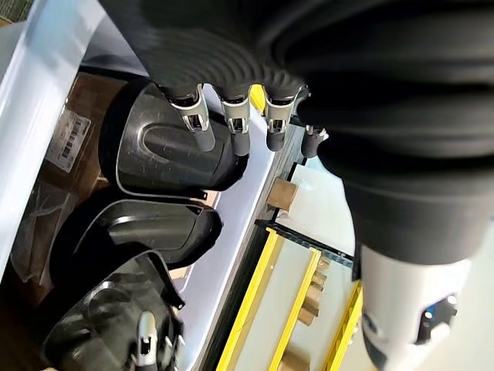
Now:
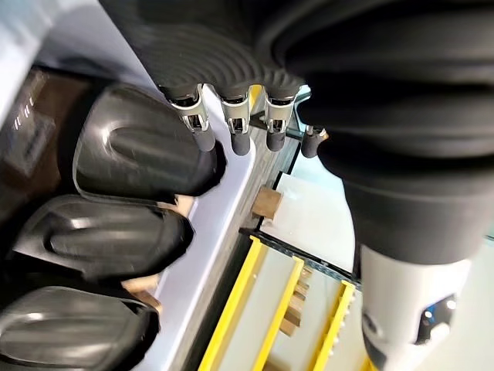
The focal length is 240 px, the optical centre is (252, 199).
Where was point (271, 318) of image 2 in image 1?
[289, 308]
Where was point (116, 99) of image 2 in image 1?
[148, 97]
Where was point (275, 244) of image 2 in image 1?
[291, 236]
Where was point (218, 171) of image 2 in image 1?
[241, 165]
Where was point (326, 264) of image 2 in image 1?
[343, 255]
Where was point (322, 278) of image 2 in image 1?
[339, 269]
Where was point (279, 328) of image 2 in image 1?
[297, 318]
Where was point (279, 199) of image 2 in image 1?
[294, 191]
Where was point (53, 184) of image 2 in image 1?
[95, 182]
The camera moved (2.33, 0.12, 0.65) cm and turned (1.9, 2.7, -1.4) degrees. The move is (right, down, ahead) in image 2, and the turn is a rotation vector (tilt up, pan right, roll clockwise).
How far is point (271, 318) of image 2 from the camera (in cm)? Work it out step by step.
Same point in image 1: (289, 308)
Lens distortion: small
With the camera's turn undone = (289, 308) rotated by (-1.9, -2.7, 1.4) degrees = (275, 318)
Parallax in x = 275 − 271 = 4 px, too small to triangulate
Estimated depth ≈ 132.5 cm
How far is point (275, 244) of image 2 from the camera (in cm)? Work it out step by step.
Same point in image 1: (291, 236)
Lens distortion: small
With the camera's turn undone = (291, 236) rotated by (-1.9, -2.7, 1.4) degrees = (279, 245)
Parallax in x = 279 − 275 = 4 px, too small to triangulate
Estimated depth ≈ 140.4 cm
